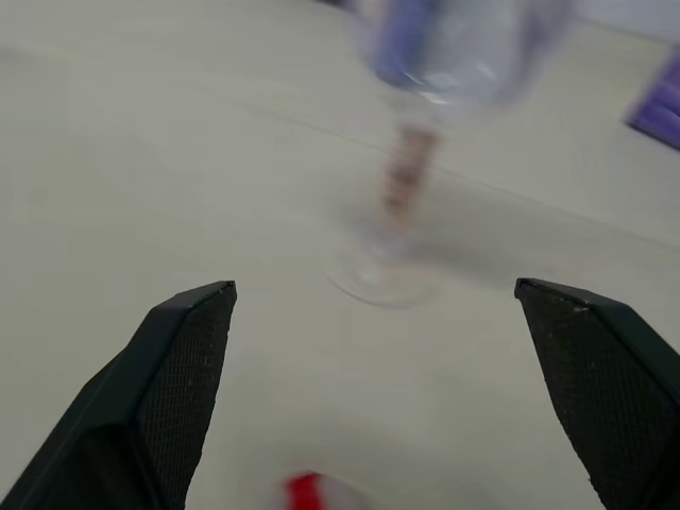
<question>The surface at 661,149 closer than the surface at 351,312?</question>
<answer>No.</answer>
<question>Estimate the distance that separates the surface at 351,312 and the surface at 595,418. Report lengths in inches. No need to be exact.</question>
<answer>5 inches.</answer>
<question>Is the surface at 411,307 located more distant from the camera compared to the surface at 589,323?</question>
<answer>Yes.</answer>
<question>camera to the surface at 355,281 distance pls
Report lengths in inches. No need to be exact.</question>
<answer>8 inches.</answer>
